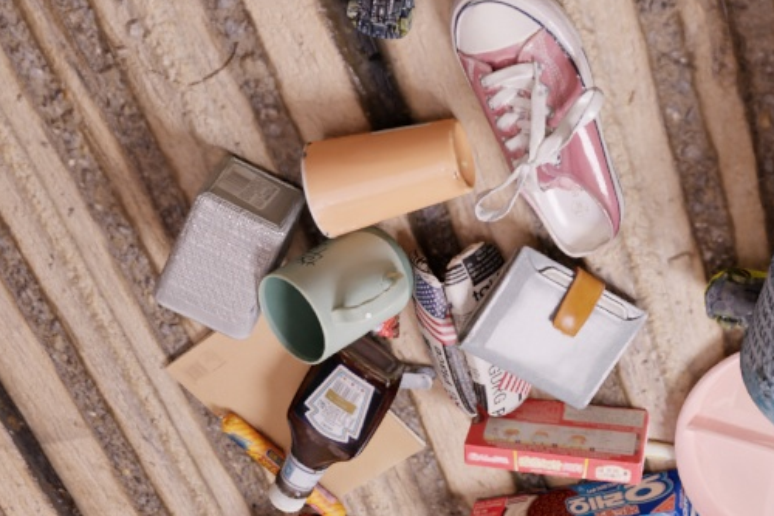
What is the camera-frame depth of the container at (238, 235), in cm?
118.4
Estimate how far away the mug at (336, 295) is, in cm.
114.8
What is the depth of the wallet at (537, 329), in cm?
116.0
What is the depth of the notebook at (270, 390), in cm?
132.8
